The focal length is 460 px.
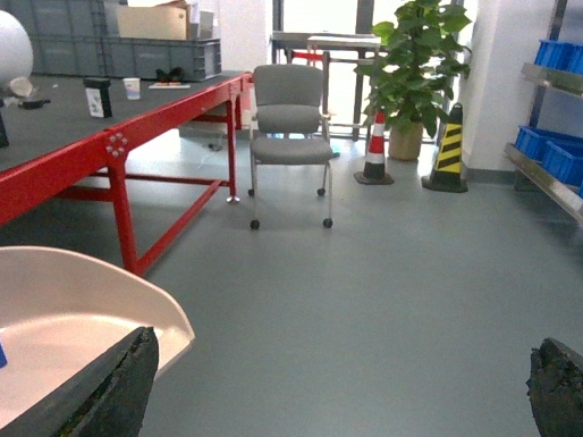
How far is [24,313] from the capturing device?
1.099ft

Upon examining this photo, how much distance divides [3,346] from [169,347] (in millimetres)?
120

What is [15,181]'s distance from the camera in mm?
1128

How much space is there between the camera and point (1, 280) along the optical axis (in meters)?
0.333

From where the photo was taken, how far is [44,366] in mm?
300

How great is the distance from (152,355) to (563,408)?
8.3cm

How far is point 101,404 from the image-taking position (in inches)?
2.89

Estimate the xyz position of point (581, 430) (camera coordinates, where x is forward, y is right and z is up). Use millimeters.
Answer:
(77, 52, -38)

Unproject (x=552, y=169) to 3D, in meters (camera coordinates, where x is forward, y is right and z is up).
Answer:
(2.700, 1.588, 0.295)

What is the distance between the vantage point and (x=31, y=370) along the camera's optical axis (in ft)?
0.975

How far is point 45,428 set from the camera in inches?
2.61

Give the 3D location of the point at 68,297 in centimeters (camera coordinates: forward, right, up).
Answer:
(34.1, -16.8, -6.0)

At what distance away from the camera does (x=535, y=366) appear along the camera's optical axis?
93 mm

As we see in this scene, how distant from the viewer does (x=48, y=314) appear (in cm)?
33.8
